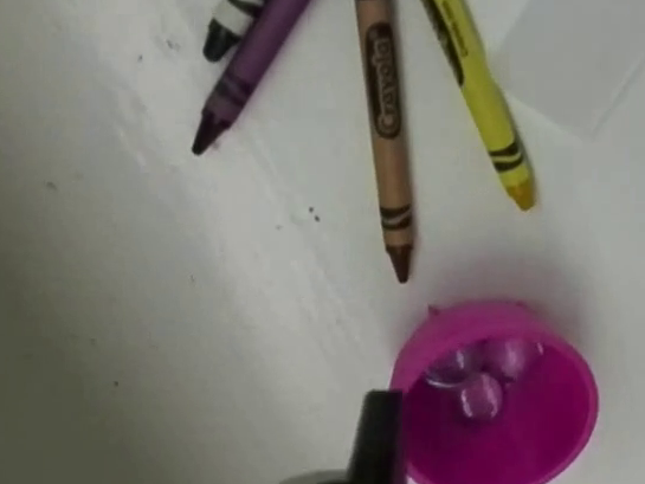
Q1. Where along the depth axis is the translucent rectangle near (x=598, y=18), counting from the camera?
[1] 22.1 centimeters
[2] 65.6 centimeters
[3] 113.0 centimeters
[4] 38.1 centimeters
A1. 1

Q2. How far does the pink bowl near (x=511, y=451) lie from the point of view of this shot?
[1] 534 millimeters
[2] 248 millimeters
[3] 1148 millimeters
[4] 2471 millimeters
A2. 2

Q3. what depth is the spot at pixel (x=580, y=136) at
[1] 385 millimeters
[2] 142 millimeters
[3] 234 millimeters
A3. 3

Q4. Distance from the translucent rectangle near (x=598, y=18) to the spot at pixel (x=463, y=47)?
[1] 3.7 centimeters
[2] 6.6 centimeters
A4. 1

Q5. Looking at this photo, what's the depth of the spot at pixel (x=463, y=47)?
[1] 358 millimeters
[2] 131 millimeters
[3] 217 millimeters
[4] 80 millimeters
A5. 3

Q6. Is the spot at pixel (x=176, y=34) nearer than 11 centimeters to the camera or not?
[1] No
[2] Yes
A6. 1

